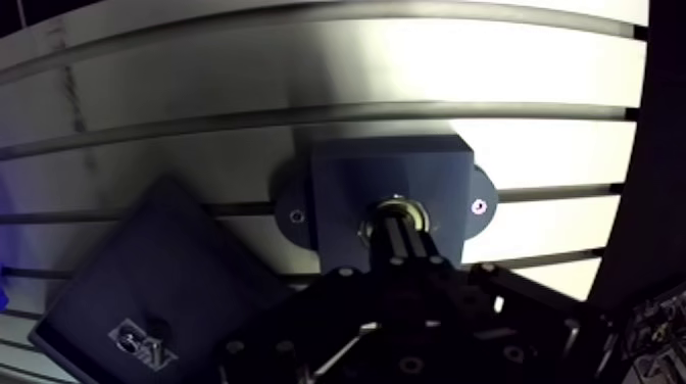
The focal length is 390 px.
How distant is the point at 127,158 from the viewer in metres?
0.199

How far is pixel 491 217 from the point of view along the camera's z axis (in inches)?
7.82

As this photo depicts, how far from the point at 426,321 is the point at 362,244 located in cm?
8.4

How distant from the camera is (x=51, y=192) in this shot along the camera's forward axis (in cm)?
20.8

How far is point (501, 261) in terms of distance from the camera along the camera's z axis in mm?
230

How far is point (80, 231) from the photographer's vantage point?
8.75 inches

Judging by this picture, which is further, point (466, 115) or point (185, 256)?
point (185, 256)

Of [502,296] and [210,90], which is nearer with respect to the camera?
[502,296]

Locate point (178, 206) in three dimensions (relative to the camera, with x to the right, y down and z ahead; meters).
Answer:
(-0.078, 0.006, 0.193)

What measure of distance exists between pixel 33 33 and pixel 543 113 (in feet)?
0.954

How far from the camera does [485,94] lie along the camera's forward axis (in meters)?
0.180

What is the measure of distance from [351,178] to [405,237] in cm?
3.7

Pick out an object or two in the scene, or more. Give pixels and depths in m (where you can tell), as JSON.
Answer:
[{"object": "small silvery ring bearing", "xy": [386, 211]}, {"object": "dark blue-grey flanged housing block", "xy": [347, 179], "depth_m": 0.174}, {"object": "slotted aluminium table", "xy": [305, 62], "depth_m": 0.175}]

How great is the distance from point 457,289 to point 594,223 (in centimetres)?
17.0

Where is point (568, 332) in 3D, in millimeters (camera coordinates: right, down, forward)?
(72, 41, 96)

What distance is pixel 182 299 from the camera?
23.9 cm

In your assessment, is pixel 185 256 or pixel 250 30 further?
pixel 185 256

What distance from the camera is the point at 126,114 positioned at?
0.611 ft
